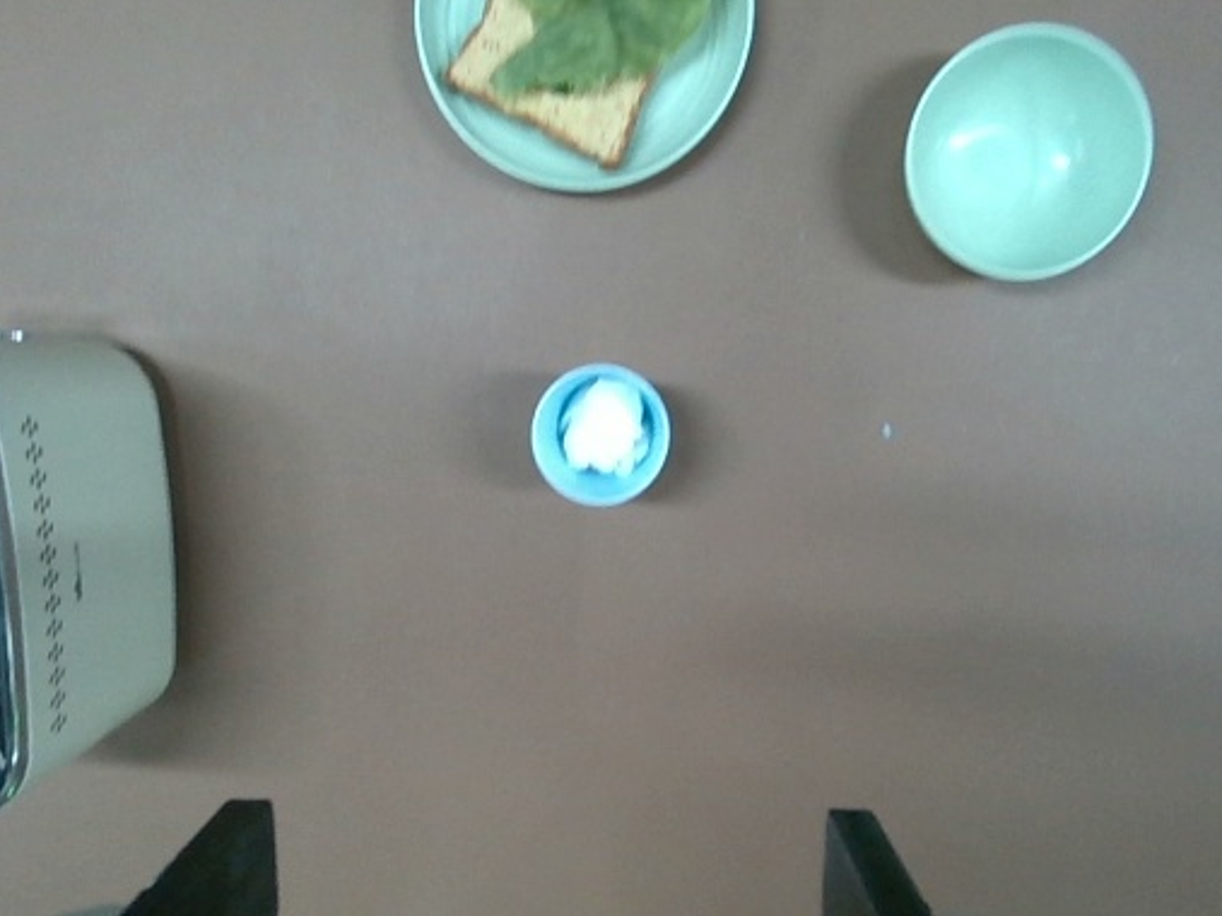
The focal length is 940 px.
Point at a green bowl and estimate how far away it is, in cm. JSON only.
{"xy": [1027, 157], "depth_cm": 55.3}
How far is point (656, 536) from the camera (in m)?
0.614
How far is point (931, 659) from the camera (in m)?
0.616
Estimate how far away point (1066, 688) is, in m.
0.615
